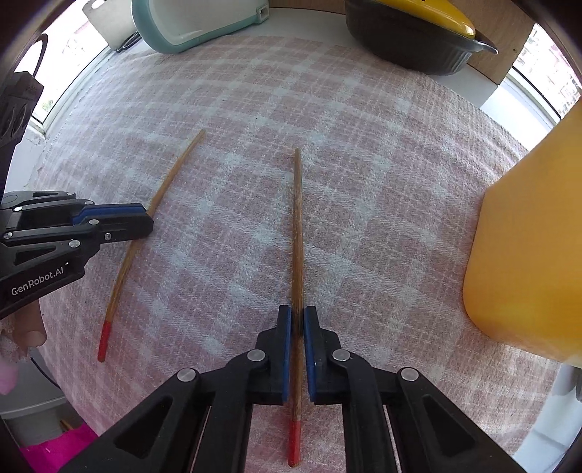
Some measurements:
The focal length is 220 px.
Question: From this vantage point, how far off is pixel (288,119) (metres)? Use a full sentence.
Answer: The camera is separated from pixel (288,119) by 0.148 metres.

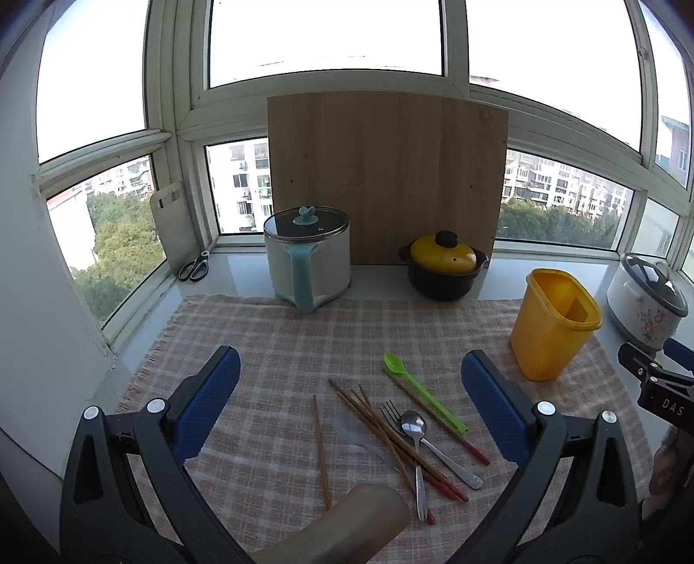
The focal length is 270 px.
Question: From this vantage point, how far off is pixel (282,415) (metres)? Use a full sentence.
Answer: The camera is separated from pixel (282,415) by 0.325 metres.

